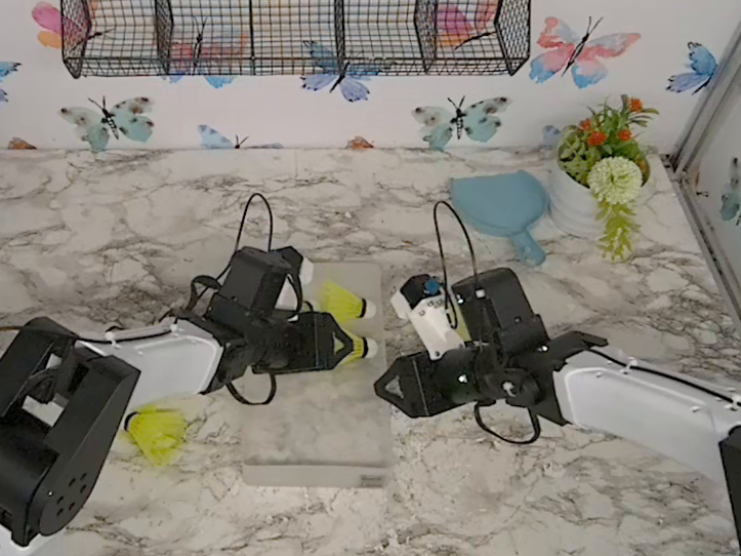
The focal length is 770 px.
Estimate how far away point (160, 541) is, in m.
0.86
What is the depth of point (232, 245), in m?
1.14
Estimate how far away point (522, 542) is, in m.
0.87
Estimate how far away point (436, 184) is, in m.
1.21
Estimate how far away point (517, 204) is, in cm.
116.8
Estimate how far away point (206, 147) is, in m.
1.26
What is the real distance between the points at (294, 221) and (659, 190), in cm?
57.2
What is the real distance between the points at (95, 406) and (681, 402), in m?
0.41
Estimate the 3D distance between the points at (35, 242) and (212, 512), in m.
0.49
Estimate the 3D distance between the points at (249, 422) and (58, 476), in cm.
46.1
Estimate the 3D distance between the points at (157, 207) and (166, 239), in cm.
6.8
